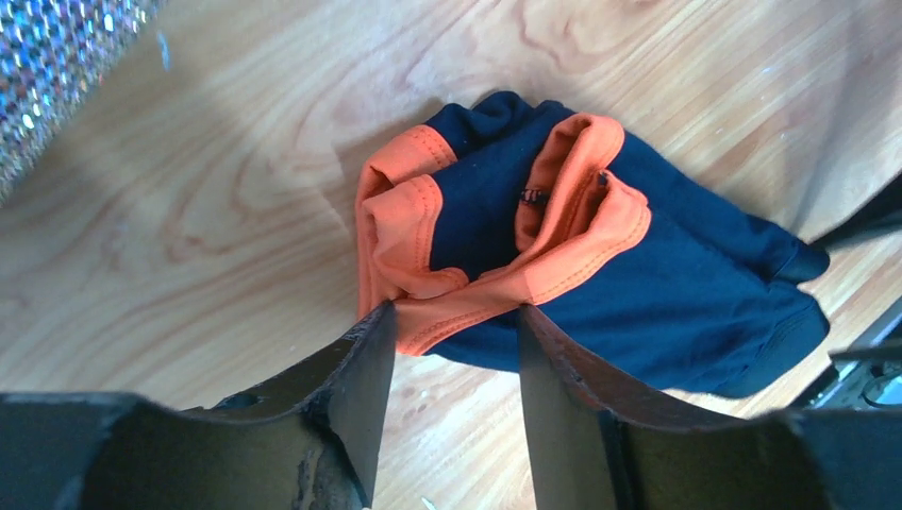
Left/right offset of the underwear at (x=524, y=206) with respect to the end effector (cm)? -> Relative to the jaws, the side-to-side position of the underwear at (x=524, y=206) is 2.1 cm right.
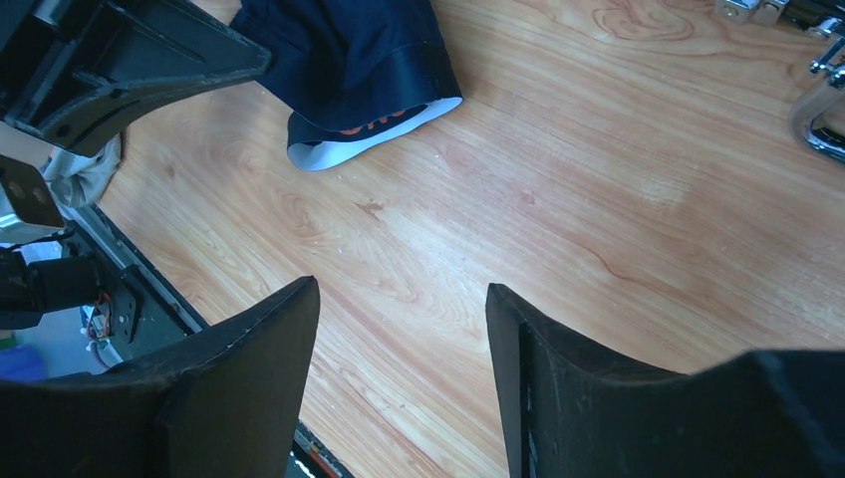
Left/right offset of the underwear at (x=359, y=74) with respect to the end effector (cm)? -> Relative to the jaws, the side-to-side position of the underwear at (x=359, y=74) is 2.9 cm left.
